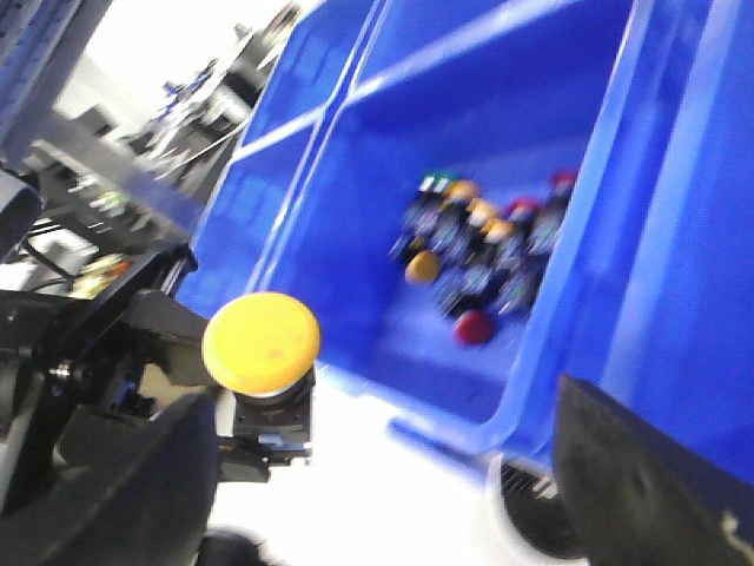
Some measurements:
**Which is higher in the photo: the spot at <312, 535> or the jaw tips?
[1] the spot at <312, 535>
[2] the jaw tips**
[2]

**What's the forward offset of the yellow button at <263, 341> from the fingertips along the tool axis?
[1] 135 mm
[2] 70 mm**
[2]

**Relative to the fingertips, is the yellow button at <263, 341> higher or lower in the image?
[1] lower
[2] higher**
[2]

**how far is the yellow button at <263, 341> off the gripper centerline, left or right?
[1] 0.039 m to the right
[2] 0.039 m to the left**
[2]

